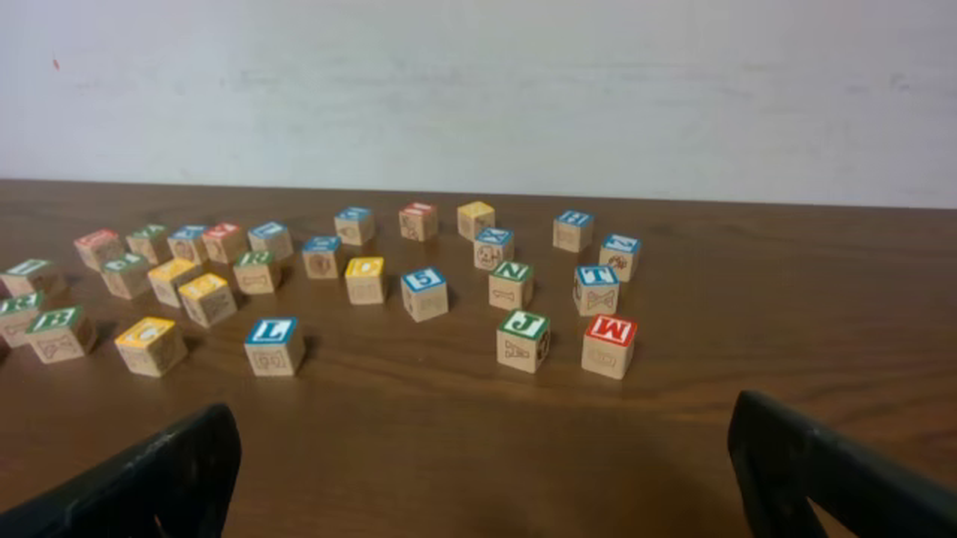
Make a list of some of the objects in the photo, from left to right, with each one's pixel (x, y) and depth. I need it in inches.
wooden alphabet block: [30, 275], 17.2 in
wooden alphabet block: [60, 335], 14.4 in
wooden alphabet block: [96, 248], 19.0 in
wooden alphabet block: [150, 241], 19.3 in
wooden alphabet block: [151, 347], 13.6 in
wooden alphabet block: [165, 280], 16.5 in
wooden alphabet block: [256, 272], 17.2 in
wooden alphabet block: [275, 347], 13.3 in
wooden alphabet block: [323, 256], 17.8 in
wooden alphabet block: [355, 226], 20.0 in
wooden alphabet block: [365, 284], 16.4 in
wooden alphabet block: [425, 290], 15.4 in
wooden alphabet block: [474, 217], 19.9 in
wooden alphabet block: [492, 247], 17.9 in
wooden alphabet block: [510, 284], 15.7 in
wooden alphabet block: [522, 338], 13.2 in
wooden alphabet block: [573, 229], 18.9 in
wooden alphabet block: [595, 292], 15.3 in
wooden alphabet block: [607, 341], 12.9 in
wooden alphabet block: [619, 251], 17.0 in

